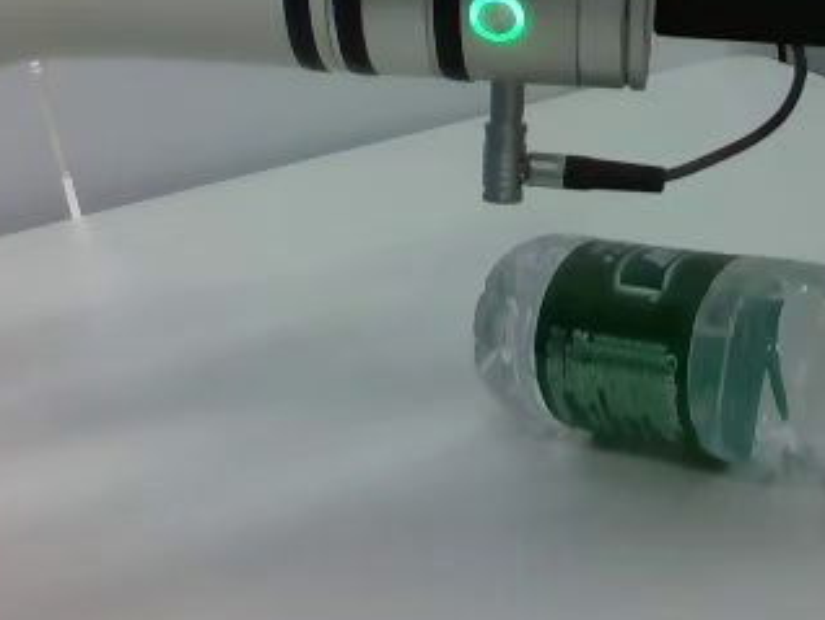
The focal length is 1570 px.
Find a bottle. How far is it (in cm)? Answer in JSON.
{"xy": [712, 359], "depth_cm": 43.6}
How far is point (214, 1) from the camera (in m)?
0.364
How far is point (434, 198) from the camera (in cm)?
74.3
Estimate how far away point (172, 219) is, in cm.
76.4
